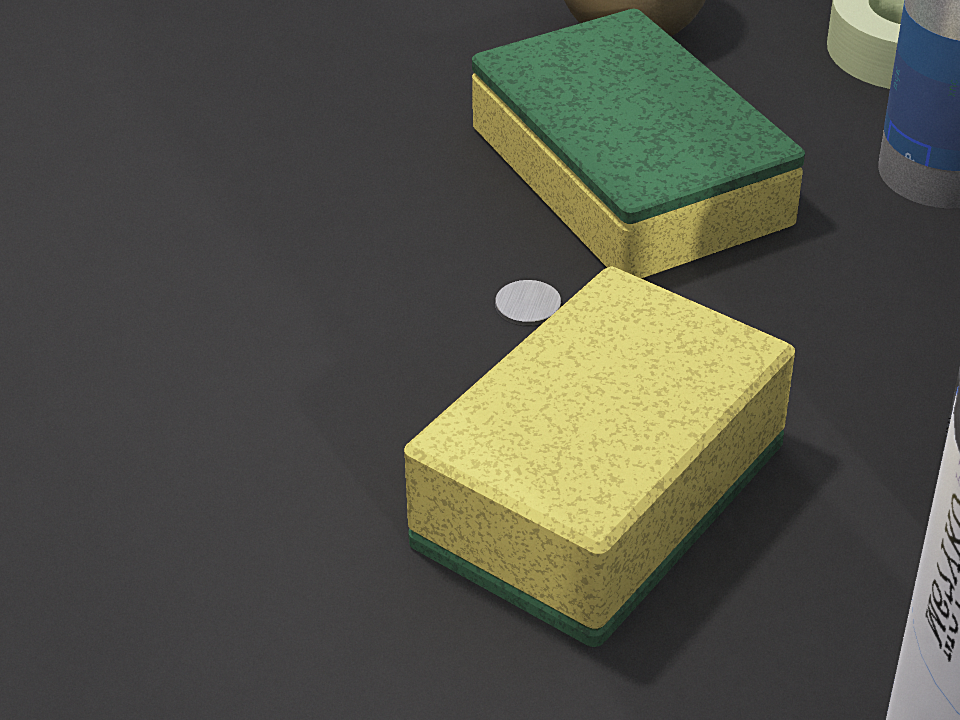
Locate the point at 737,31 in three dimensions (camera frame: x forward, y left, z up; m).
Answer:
(0.688, -0.096, 0.123)

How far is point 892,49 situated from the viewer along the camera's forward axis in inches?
25.49

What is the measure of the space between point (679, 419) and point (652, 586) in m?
0.044

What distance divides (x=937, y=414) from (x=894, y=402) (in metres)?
0.013

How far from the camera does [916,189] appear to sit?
603 mm

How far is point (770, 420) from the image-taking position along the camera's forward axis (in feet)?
1.642

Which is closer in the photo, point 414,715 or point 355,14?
point 414,715

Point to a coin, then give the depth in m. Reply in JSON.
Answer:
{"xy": [527, 302], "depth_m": 0.565}

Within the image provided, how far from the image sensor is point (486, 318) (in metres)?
0.562

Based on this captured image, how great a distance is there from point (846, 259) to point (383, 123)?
170 millimetres

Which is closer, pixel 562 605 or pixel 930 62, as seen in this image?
pixel 562 605

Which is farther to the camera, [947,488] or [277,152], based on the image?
[277,152]

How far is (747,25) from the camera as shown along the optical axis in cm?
69.2

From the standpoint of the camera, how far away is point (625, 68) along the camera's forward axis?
2.014 feet

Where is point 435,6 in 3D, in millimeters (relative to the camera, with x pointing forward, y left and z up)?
(704, 17, 135)

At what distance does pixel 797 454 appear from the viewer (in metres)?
0.516

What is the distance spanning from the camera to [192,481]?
1.673ft

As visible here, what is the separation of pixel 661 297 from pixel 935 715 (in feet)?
0.667
